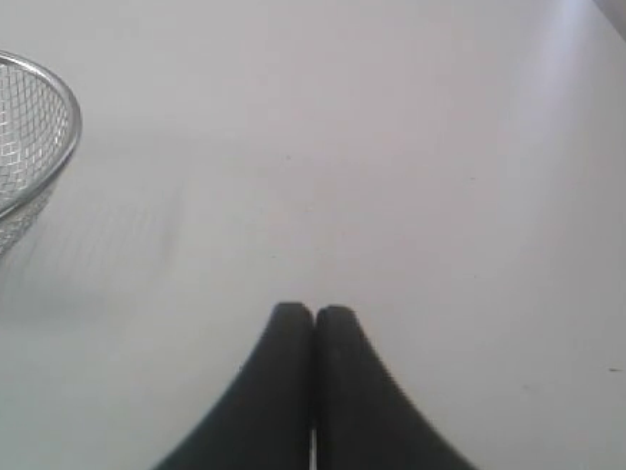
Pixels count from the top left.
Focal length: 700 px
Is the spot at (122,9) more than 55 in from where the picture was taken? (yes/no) No.
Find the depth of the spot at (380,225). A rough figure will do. 15 in.
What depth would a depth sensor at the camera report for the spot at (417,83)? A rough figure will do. 20 in.
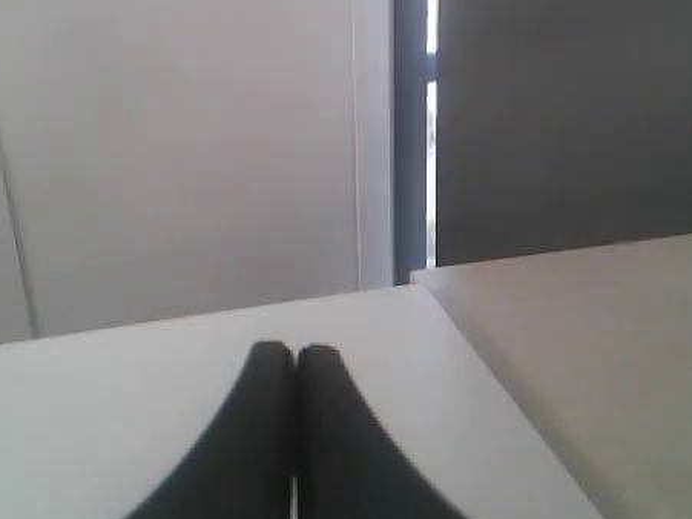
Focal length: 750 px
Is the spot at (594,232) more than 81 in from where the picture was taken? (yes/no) No.
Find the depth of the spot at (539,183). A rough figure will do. 43 in.
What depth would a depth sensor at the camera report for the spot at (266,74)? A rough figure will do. 40 in.
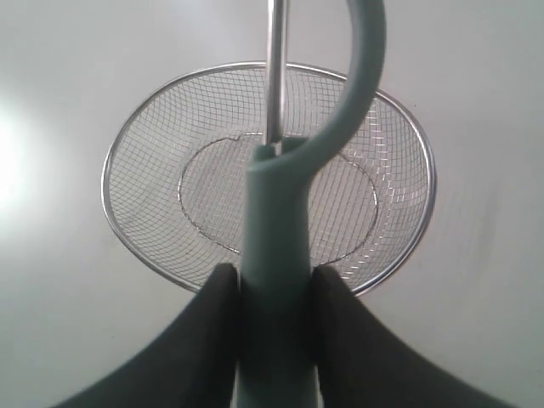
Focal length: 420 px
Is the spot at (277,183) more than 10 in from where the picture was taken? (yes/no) No.
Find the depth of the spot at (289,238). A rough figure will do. 4 in.
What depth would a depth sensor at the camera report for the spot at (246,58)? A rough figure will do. 20 in.
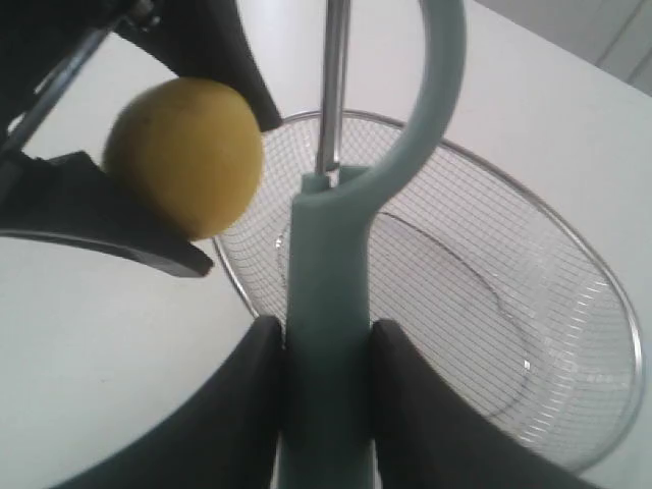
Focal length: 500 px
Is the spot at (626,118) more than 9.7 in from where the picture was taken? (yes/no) Yes.
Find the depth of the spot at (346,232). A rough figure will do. 4 in.
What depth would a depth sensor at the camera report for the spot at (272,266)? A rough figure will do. 15 in.
